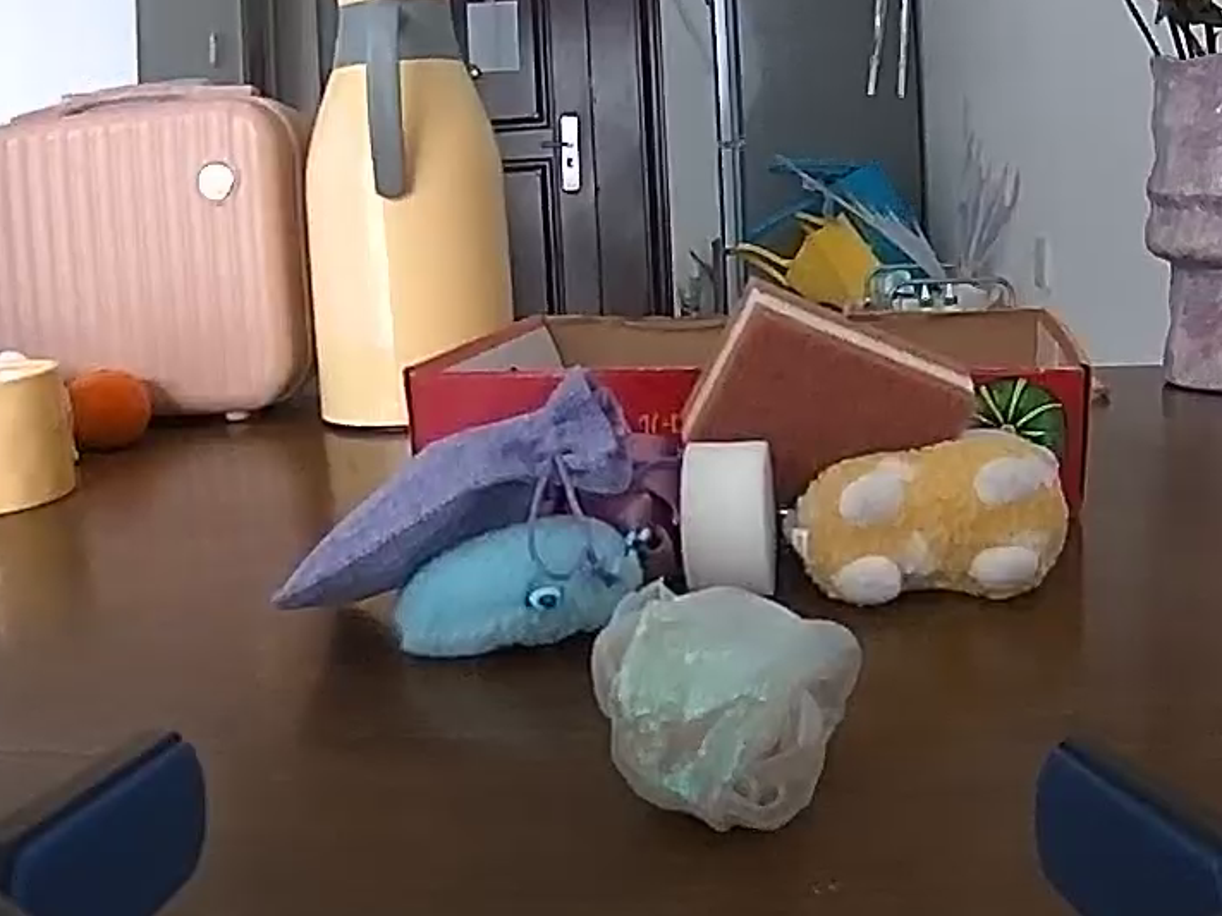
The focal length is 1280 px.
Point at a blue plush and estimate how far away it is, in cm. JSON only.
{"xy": [501, 595], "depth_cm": 42.6}
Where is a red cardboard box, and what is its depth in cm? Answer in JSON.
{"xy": [449, 387], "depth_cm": 62.1}
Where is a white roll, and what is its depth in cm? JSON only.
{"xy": [727, 512], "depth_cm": 46.2}
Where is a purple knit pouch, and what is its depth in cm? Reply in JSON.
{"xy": [459, 502], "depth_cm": 43.4}
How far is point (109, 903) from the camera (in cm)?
11.5
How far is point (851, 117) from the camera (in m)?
3.38
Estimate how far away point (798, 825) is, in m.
0.32
